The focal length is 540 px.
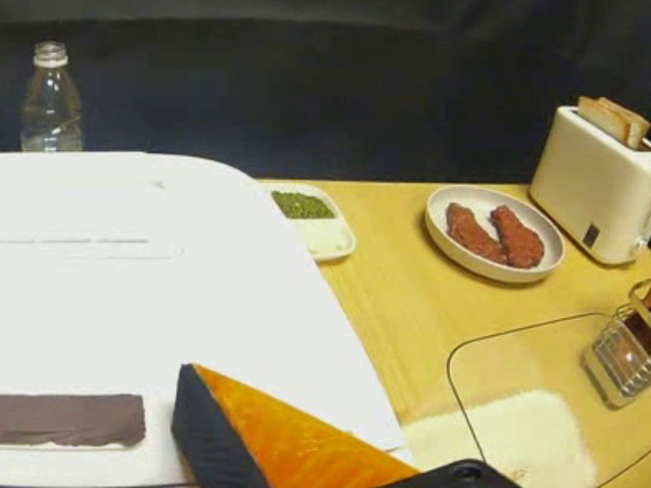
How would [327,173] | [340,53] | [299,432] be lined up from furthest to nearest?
[327,173], [340,53], [299,432]

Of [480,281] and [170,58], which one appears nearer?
[480,281]

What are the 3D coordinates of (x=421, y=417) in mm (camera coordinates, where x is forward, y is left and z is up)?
(384, -86, -147)

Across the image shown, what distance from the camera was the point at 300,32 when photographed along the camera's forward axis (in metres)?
0.713

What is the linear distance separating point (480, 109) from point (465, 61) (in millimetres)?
109

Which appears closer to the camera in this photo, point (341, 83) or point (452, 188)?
point (452, 188)

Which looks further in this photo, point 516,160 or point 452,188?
point 516,160

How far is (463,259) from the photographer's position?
56.5 centimetres

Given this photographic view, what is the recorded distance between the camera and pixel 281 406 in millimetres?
143

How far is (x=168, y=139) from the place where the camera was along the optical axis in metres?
0.727

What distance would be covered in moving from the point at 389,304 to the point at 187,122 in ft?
1.413

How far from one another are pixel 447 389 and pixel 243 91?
0.542 metres

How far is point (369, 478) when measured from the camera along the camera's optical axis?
0.108m

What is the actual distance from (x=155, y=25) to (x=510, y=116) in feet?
2.240

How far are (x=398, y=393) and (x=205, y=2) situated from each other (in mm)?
578

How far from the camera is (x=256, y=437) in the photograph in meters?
0.124

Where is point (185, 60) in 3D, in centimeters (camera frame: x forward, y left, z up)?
(66.3, 18.0, 28.5)

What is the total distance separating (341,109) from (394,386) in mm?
546

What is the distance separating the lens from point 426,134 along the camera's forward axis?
90.8 cm

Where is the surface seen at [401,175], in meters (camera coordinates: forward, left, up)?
(0.943, -0.141, 0.130)

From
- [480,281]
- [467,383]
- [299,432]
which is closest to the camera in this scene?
[299,432]

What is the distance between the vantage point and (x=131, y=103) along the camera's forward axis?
2.181 ft

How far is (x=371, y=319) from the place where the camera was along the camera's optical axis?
47.4 centimetres
